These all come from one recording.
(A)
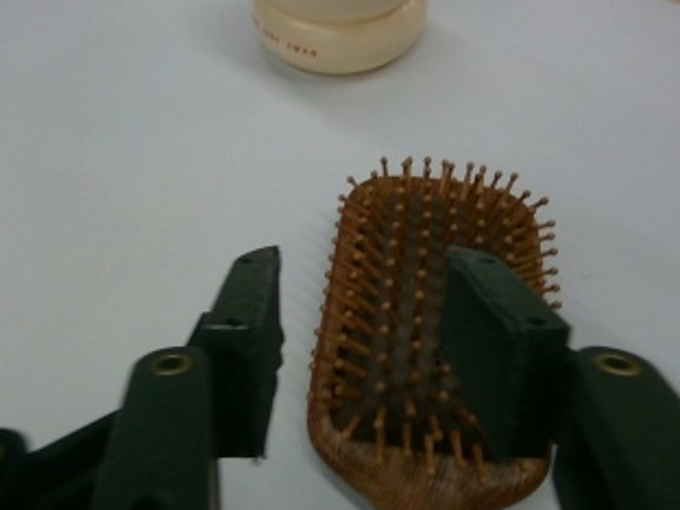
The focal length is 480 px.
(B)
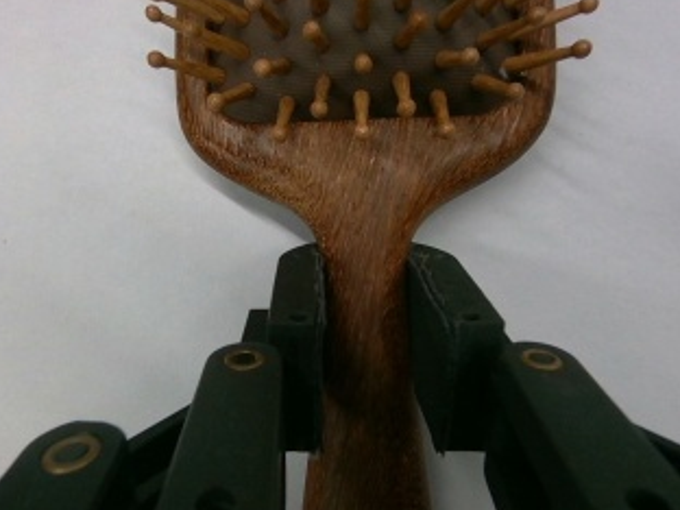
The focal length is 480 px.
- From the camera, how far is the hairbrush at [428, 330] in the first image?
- 18 centimetres.
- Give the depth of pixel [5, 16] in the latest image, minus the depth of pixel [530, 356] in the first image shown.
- 5 centimetres.
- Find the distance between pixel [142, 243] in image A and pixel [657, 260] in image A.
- 23 centimetres.
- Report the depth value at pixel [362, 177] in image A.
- 24 centimetres.
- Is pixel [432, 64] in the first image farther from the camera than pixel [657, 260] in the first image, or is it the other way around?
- Pixel [432, 64] in the first image.
